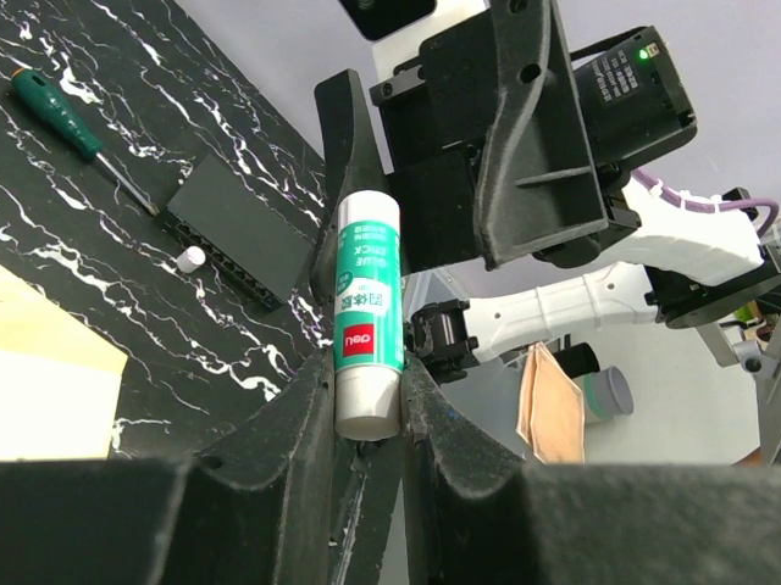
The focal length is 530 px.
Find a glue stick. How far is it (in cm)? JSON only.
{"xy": [369, 313], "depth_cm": 14.0}
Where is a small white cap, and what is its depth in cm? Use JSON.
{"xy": [365, 383], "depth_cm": 13.0}
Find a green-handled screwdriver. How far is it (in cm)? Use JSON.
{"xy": [38, 92], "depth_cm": 45.5}
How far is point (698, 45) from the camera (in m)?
0.609
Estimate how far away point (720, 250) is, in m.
0.426
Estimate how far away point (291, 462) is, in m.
0.072
